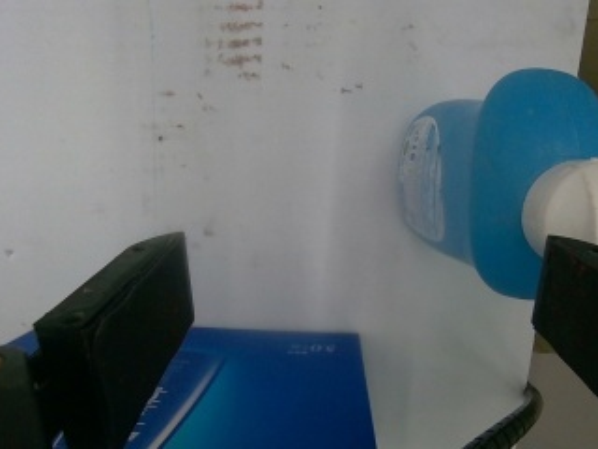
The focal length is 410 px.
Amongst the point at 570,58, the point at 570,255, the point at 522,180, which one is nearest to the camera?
the point at 570,255

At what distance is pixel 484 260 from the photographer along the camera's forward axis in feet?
0.461

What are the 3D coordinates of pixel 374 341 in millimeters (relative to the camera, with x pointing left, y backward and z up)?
(-60, -315, -92)

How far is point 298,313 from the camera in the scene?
314mm

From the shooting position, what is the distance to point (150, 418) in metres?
0.218

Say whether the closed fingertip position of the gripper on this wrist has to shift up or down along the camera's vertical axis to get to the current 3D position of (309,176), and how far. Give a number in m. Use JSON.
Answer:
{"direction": "up", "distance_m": 0.043}

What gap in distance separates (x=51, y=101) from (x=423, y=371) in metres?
0.344

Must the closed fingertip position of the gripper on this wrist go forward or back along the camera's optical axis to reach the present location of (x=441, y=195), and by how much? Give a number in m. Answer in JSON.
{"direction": "forward", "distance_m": 0.071}

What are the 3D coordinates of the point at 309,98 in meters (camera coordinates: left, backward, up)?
(-0.008, -0.289, 0.090)

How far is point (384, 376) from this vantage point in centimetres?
32.0

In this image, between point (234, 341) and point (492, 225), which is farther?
point (234, 341)

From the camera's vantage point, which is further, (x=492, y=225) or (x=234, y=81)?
(x=234, y=81)

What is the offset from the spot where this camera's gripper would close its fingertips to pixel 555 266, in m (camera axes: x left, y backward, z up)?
(-0.040, 0.028, -0.001)

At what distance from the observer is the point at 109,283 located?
2.95 inches

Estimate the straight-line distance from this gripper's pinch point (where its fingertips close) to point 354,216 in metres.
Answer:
0.191

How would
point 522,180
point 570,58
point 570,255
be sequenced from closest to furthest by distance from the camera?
point 570,255 < point 522,180 < point 570,58

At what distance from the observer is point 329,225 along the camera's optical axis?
30.3cm

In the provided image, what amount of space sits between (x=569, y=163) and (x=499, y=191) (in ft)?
0.071

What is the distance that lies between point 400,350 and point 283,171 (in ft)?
0.548

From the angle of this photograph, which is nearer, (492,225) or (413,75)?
(492,225)

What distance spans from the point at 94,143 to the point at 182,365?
0.170 metres

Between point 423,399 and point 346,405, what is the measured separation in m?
0.127

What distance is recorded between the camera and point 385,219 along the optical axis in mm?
300

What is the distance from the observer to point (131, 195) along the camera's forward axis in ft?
1.004

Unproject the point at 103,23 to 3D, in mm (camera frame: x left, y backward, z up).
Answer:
(135, -287, 139)

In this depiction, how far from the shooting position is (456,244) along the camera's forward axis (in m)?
0.163

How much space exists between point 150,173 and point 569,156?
0.265 meters
